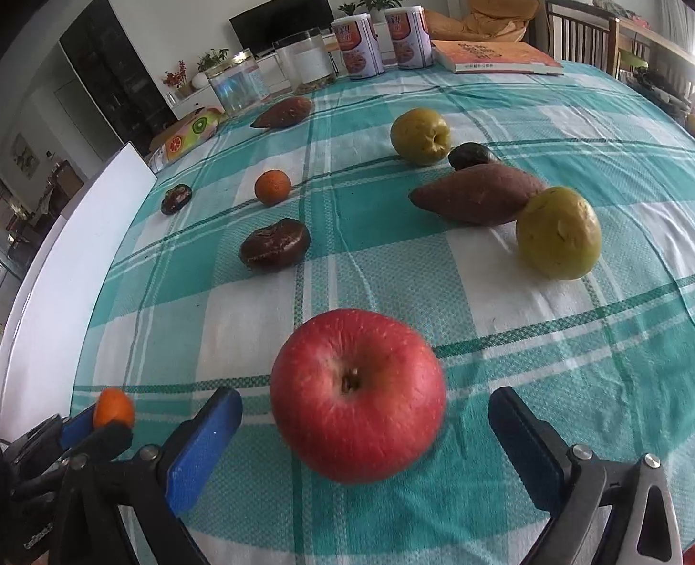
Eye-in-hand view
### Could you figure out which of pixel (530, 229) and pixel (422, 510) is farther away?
Pixel (530, 229) is further.

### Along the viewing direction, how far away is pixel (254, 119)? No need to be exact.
434 millimeters from the camera.

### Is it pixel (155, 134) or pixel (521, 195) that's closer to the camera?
Pixel (521, 195) is the nearer one.

